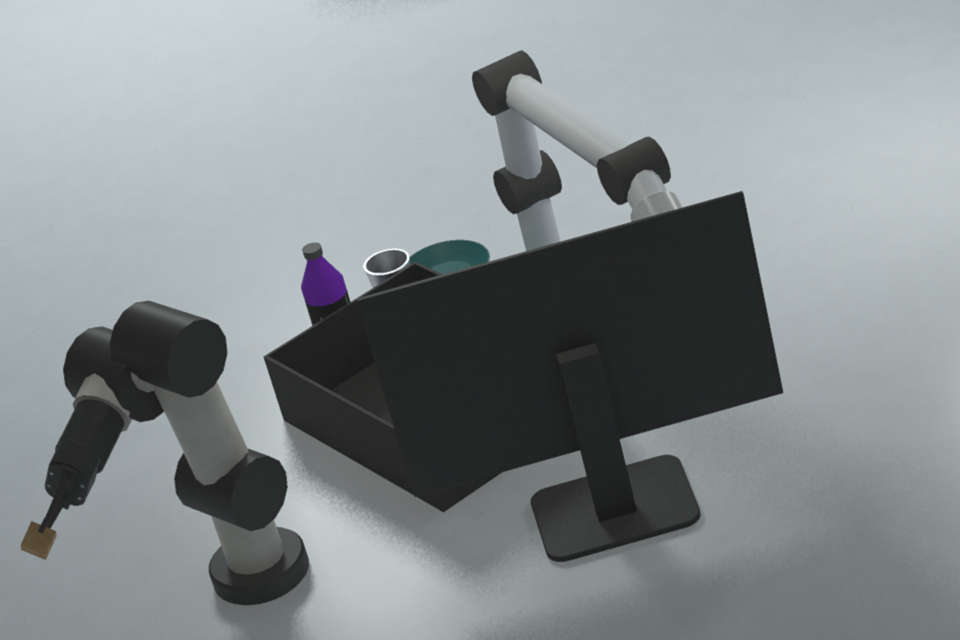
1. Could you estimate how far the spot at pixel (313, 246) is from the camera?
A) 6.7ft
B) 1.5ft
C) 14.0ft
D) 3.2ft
C) 14.0ft
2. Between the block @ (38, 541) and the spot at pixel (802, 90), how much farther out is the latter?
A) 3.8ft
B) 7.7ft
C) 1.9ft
A) 3.8ft
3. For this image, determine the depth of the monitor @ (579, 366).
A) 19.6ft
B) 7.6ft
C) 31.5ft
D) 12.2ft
D) 12.2ft
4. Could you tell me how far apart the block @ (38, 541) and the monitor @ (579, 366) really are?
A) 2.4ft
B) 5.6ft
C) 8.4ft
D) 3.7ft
A) 2.4ft
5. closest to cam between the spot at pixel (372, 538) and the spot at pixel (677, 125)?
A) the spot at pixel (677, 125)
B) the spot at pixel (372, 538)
B) the spot at pixel (372, 538)
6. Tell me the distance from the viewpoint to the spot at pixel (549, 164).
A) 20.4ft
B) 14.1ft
B) 14.1ft
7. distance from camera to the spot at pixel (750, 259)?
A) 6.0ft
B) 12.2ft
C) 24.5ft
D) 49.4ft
B) 12.2ft
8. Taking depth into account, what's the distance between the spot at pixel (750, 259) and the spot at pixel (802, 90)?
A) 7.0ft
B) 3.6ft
B) 3.6ft
